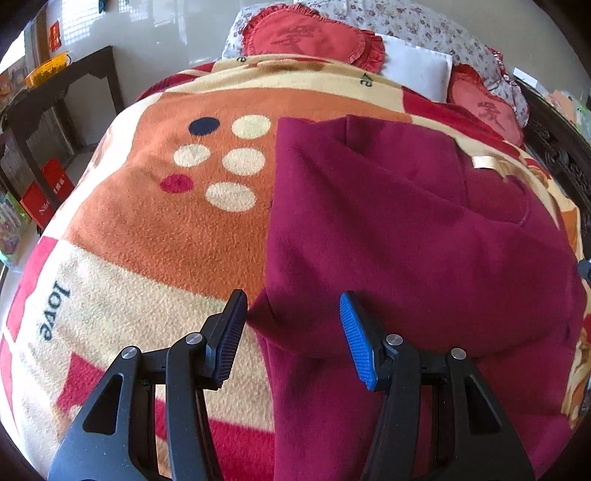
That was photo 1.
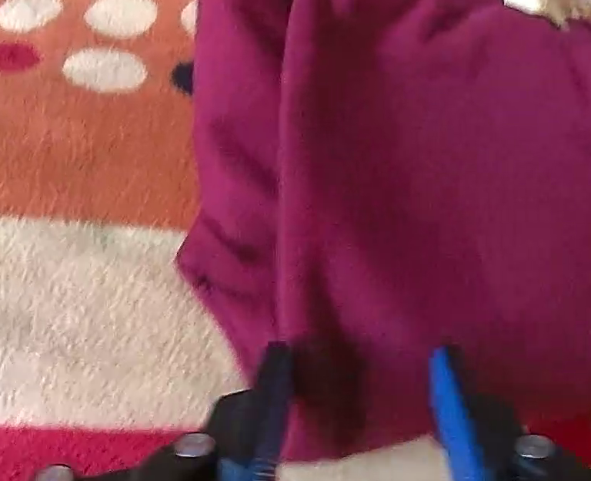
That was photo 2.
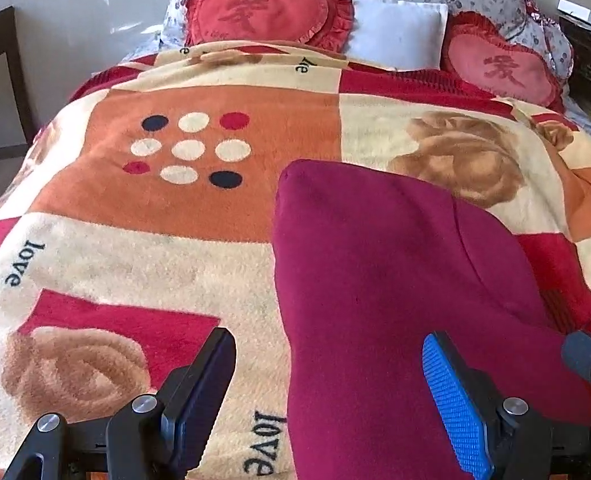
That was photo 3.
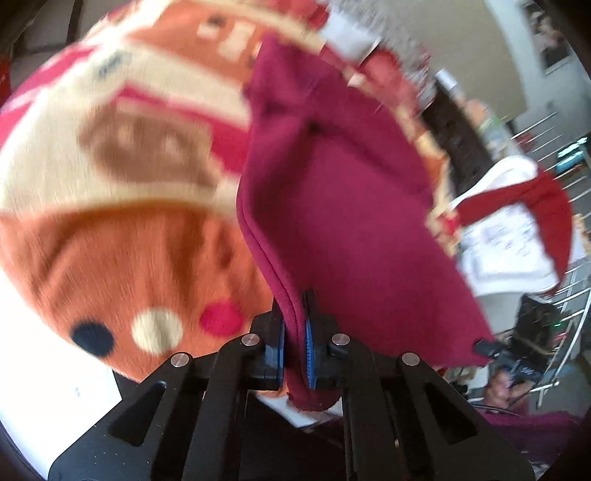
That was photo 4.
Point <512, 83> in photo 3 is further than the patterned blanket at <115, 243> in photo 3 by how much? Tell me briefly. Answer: Estimated 18.8 inches.
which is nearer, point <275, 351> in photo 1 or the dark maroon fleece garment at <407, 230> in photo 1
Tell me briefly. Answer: Point <275, 351> in photo 1, by the look of it.
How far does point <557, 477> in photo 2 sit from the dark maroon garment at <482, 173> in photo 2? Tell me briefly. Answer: 4.8 inches or so.
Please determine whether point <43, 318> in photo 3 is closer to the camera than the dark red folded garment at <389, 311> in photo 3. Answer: No.
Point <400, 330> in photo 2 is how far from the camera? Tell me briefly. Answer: The depth is 5.5 inches.
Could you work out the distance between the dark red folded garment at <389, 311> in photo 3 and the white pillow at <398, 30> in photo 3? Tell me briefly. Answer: The distance is about 32.9 inches.
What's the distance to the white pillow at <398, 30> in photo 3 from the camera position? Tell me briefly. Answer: The camera is 30.1 inches from the white pillow at <398, 30> in photo 3.
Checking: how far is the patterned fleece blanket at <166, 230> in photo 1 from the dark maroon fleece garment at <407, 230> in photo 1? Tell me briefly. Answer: Roughly 6.6 inches.
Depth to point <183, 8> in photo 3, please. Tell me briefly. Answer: Estimated at 32.4 inches.
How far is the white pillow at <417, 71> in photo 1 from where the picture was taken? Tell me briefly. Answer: I'd estimate 18.2 inches.
